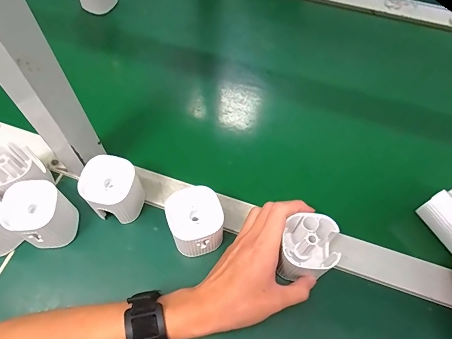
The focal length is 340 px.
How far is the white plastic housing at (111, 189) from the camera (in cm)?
37.7
